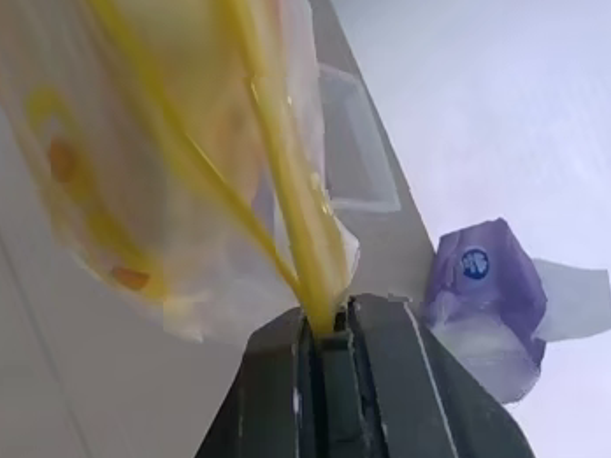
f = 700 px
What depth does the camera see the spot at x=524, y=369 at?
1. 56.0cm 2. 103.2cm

1

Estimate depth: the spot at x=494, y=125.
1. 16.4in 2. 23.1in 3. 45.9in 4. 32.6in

4

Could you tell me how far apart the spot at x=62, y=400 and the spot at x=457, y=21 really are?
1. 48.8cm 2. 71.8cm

2

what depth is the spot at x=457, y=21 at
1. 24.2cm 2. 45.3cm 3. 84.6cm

3

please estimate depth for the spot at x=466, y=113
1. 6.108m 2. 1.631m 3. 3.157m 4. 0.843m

4

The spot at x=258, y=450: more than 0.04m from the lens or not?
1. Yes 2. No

1

